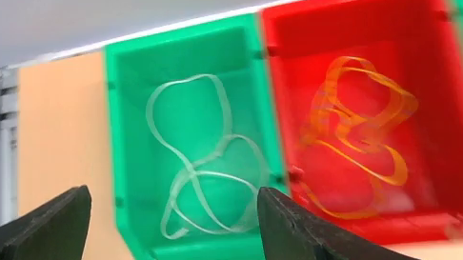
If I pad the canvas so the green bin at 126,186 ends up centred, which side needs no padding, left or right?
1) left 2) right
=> 2)
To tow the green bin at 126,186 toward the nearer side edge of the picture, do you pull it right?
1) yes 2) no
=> 2)
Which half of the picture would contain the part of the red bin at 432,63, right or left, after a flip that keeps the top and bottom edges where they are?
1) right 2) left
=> 2)
